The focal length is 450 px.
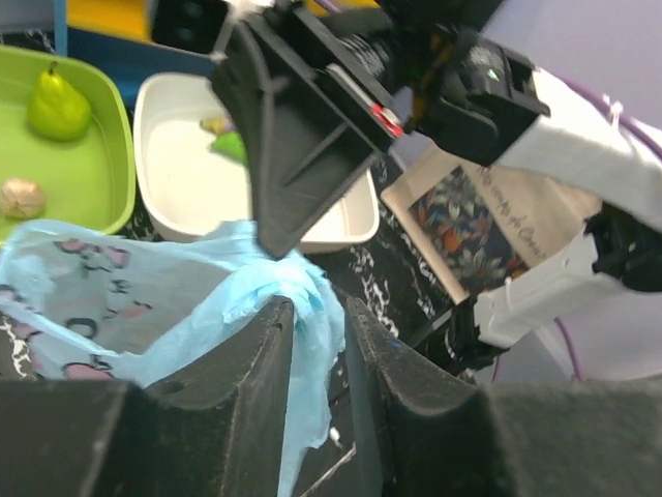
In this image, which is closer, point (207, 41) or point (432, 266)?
point (207, 41)

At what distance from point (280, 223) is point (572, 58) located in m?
0.680

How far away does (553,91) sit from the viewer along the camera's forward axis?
12.37 inches

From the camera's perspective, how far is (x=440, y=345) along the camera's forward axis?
26.49 inches

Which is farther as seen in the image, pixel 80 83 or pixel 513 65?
pixel 80 83

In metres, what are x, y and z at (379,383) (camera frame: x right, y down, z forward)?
(0.009, 0.024, 0.079)

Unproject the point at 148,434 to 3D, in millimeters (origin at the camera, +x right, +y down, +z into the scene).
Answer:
(-17, 17, 40)

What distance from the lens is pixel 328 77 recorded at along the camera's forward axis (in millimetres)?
223

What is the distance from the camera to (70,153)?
23.50 inches

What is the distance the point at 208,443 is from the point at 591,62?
0.798 metres

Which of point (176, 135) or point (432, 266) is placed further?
point (432, 266)

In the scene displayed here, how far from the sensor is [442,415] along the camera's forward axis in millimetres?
42

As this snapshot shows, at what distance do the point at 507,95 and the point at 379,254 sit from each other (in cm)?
50.5

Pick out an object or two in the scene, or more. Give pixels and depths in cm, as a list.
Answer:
- pear (57, 105): 55.4 cm

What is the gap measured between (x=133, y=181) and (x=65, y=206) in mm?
104

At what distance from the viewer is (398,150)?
92.6 cm

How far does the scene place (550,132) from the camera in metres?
0.303

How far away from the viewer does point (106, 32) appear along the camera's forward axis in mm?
559
